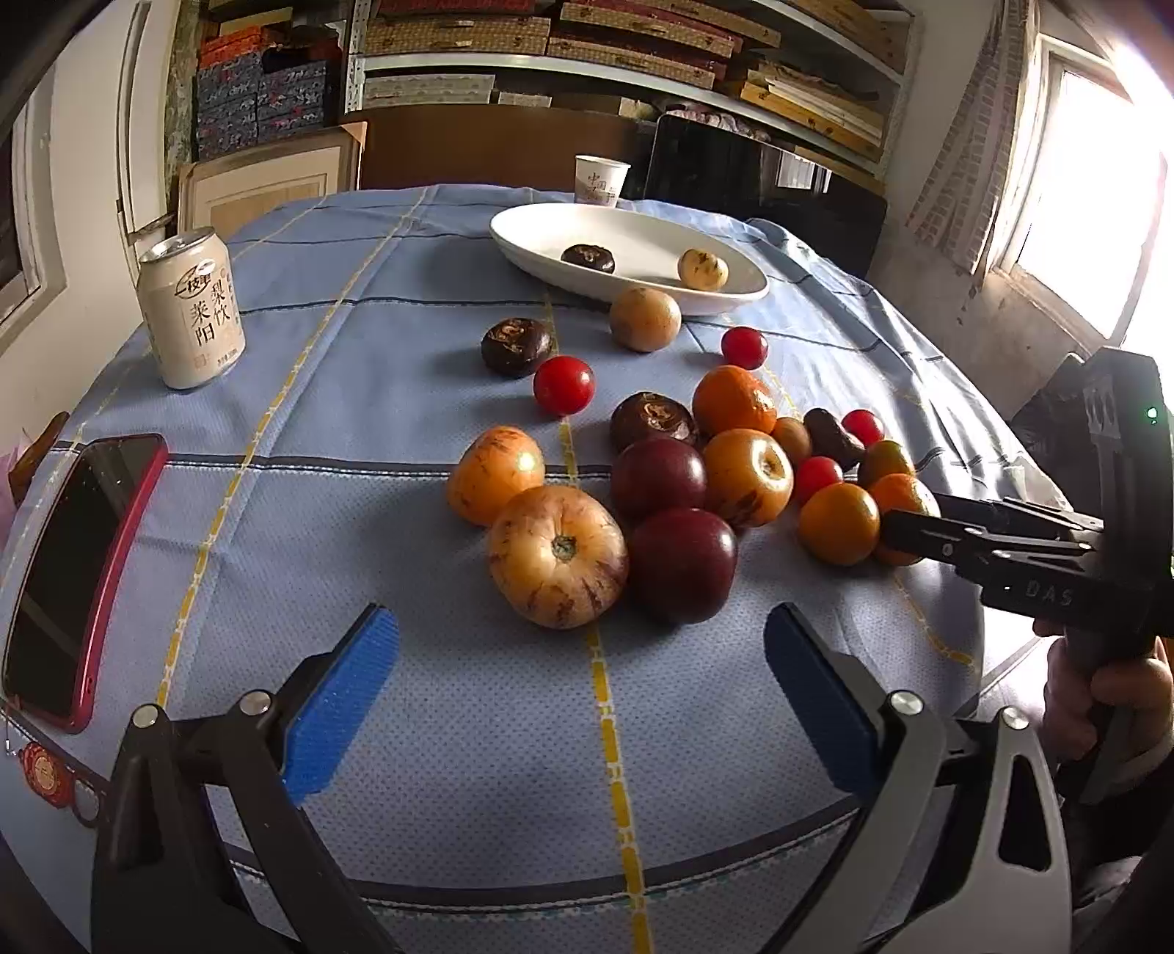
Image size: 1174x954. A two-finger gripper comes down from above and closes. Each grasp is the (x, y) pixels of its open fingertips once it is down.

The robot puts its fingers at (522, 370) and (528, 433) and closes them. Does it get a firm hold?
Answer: No

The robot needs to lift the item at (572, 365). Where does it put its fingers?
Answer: [[495, 409], [619, 391]]

